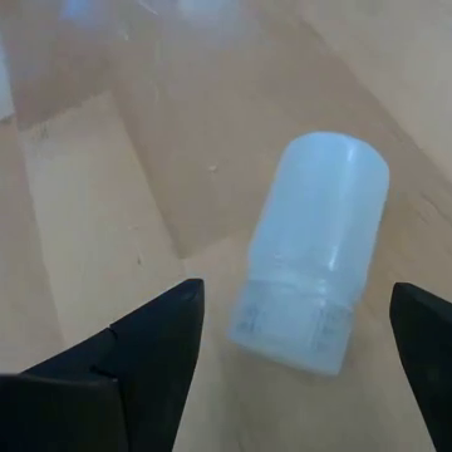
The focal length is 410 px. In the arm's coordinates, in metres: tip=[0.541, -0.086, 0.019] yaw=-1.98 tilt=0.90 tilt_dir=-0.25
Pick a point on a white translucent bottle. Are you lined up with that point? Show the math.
White translucent bottle: pixel (313, 244)
Spot straight below the gripper: (299, 300)
Error right in the image ≈ 0.006 m
Error up in the image ≈ 0.011 m
Image right, in the arm's axes = (cos(yaw), sin(yaw)) = (cos(-1.98), sin(-1.98)) = (-0.398, -0.917)
Image up, in the arm's axes = (-sin(yaw), cos(yaw)) = (0.917, -0.398)
Move = error right * image right + error up * image up = 0.006 * (-0.398, -0.917) + 0.011 * (0.917, -0.398) = (0.008, -0.010) m
Goal = tip + move = (0.541, -0.086) + (0.008, -0.010) = (0.549, -0.096) m
Length of the move = sqrt(0.008^2 + (-0.010)^2) = 0.013 m
Lined up (within 0.02 m)? 0.013 < 0.02, so yes
